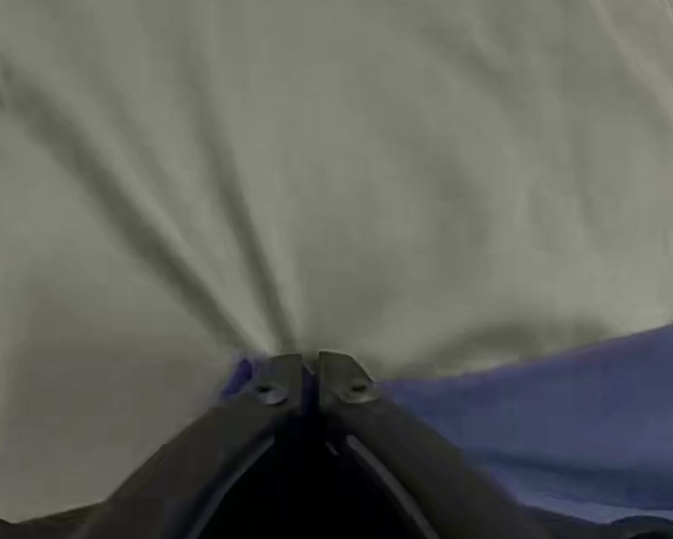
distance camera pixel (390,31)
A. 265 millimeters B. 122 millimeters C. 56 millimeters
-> B
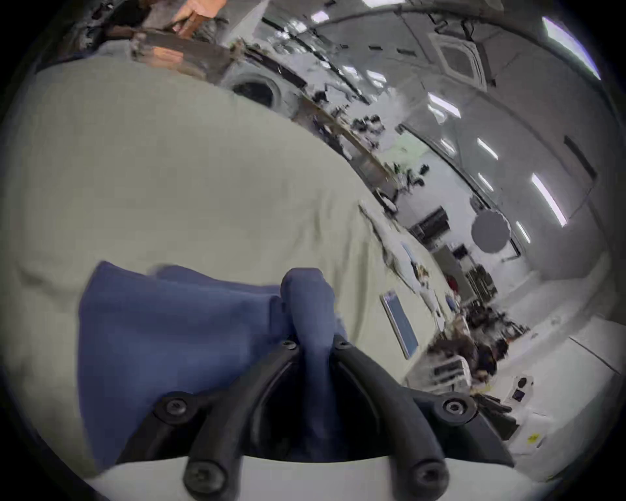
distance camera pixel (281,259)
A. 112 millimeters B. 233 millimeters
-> B
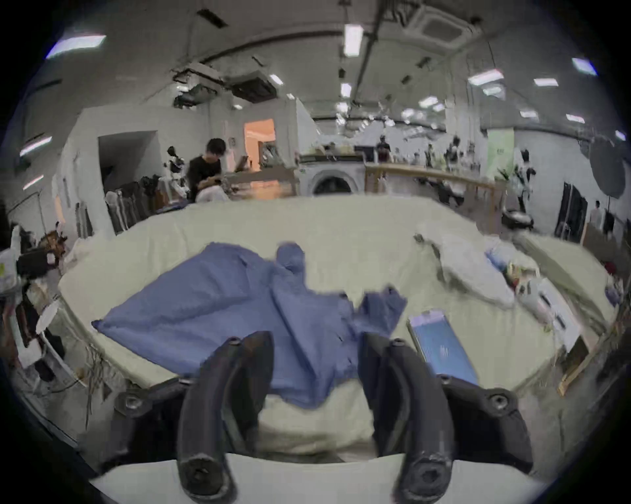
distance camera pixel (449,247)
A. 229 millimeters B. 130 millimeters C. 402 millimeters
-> C
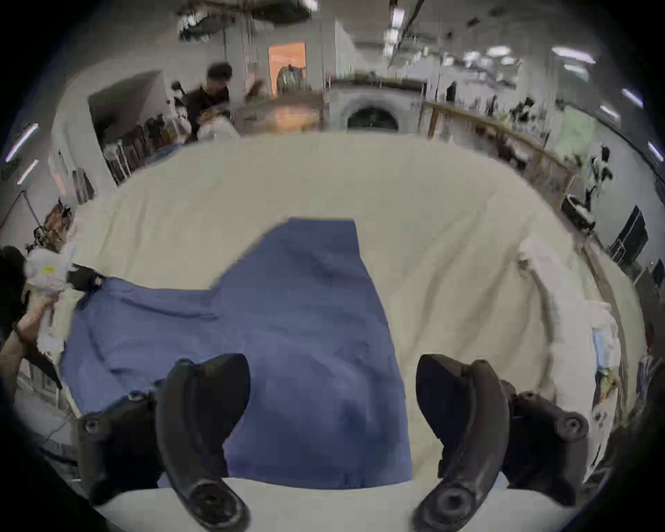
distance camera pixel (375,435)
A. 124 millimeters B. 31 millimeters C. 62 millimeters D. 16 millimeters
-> A
